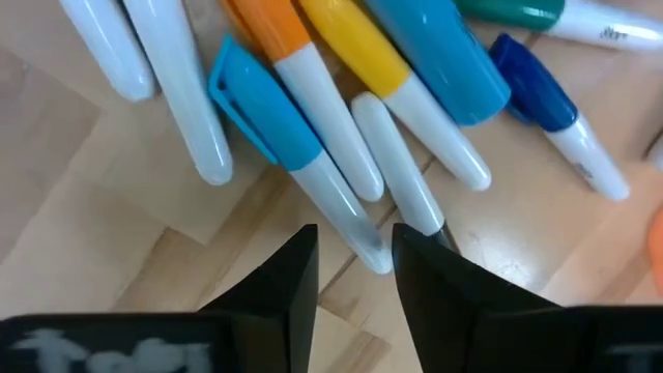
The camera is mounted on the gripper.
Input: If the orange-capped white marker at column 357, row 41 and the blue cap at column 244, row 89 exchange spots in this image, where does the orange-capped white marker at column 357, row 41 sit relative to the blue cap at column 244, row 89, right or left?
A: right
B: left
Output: B
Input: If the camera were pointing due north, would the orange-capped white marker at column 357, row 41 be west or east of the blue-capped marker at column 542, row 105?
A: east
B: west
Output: B
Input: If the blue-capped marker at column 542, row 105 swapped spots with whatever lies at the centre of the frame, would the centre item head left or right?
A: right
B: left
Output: A
